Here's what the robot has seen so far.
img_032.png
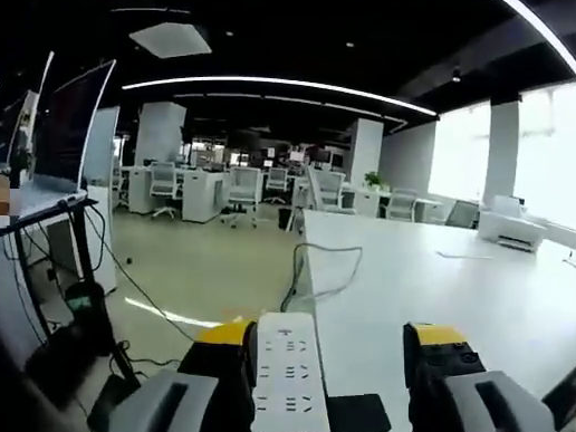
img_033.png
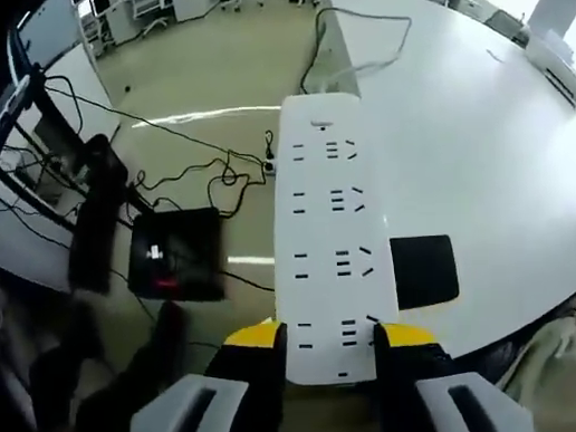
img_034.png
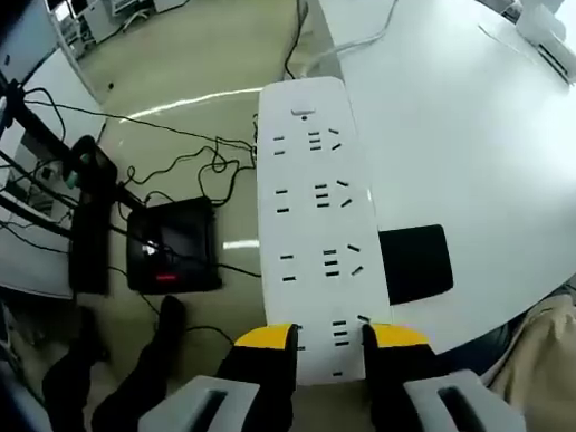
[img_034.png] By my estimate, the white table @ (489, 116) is 0.19 meters from the camera.
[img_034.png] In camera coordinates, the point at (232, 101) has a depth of 1.14 meters.
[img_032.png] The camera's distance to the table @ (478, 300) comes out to 0.35 meters.
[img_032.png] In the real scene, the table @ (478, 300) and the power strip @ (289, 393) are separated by 0.43 meters, point to point.
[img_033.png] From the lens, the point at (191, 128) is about 1.19 meters away.
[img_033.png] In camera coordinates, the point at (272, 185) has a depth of 1.03 meters.
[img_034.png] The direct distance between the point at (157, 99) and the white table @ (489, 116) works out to 1.61 meters.
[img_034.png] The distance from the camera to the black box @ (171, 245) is 0.86 meters.
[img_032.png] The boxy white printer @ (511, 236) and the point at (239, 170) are 3.33 meters apart.
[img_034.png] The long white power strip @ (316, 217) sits 0.14 meters from the camera.
